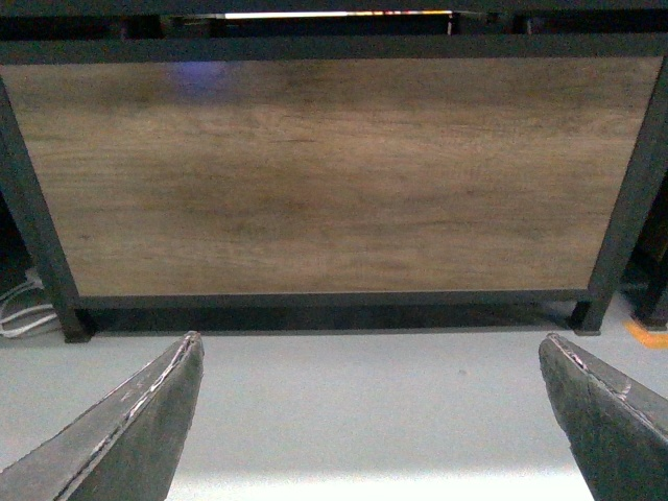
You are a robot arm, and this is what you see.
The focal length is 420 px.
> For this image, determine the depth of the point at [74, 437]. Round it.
approximately 7 centimetres
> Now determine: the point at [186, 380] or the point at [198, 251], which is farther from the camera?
the point at [198, 251]
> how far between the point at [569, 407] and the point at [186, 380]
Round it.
approximately 8 centimetres
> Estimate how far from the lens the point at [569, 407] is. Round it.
approximately 9 centimetres
